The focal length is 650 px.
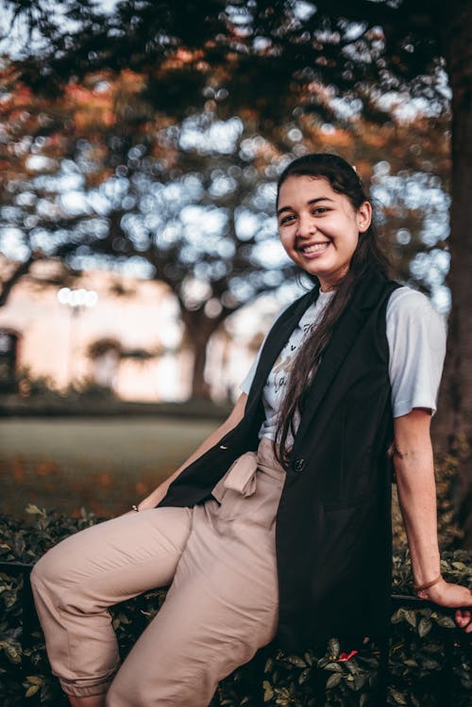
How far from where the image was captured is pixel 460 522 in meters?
3.74

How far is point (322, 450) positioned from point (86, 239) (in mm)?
14952

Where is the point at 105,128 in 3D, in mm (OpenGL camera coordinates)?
(-2675, 4606, -13383)

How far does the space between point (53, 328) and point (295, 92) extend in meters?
28.3

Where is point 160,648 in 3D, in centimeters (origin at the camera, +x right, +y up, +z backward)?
(-19, -75, -167)

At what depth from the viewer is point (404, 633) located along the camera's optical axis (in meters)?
1.96

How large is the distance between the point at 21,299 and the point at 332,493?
3107cm

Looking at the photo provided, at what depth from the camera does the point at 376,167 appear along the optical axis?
38.9ft

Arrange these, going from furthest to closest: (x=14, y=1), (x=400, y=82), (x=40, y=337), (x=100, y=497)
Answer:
1. (x=40, y=337)
2. (x=100, y=497)
3. (x=400, y=82)
4. (x=14, y=1)

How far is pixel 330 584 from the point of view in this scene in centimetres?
175

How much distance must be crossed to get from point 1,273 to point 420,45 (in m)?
14.0

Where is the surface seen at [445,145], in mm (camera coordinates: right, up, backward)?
(2934, 2921, -9180)

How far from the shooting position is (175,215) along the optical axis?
54.4 feet

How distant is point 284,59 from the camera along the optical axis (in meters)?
4.47

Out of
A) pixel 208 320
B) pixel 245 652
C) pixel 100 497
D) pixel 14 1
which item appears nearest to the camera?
pixel 245 652

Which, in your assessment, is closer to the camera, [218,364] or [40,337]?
[40,337]

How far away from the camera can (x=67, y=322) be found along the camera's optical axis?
32.0 metres

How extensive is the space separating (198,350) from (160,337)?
1491cm

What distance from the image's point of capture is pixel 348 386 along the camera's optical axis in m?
1.82

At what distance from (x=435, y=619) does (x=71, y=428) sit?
13747 millimetres

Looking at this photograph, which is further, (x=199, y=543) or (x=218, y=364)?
(x=218, y=364)

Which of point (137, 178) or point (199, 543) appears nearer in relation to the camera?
point (199, 543)

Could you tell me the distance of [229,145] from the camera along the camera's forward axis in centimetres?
1498
